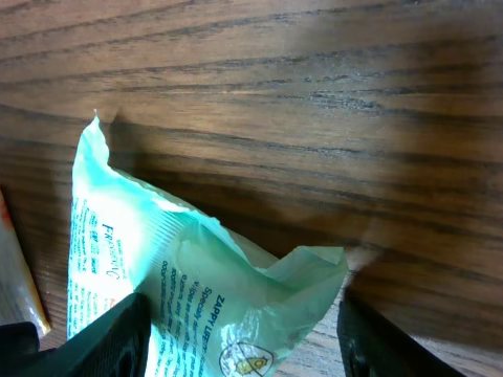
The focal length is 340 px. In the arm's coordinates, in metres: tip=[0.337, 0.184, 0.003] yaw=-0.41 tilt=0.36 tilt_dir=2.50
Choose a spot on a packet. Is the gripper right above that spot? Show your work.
Packet: at (187, 273)
Going straight down, the gripper lands at: (246, 311)
Offset right in the image ~ -0.010 m
Offset up in the image ~ 0.020 m
Image right, in the arm's axes = (cos(yaw), sin(yaw)) = (cos(-0.41), sin(-0.41)) = (0.917, -0.399)
Image up, in the arm's axes = (-sin(yaw), cos(yaw)) = (0.399, 0.917)
Move = offset right * image right + offset up * image up = -0.010 * (0.917, -0.399) + 0.020 * (0.399, 0.917) = (-0.001, 0.022) m
Goal = tip + move = (0.337, 0.184) + (-0.001, 0.022) = (0.336, 0.206) m
Length of the move = sqrt((-0.001)**2 + 0.022**2) = 0.022 m
Lined up (within 0.02 m)? 0.022 >= 0.02, so no
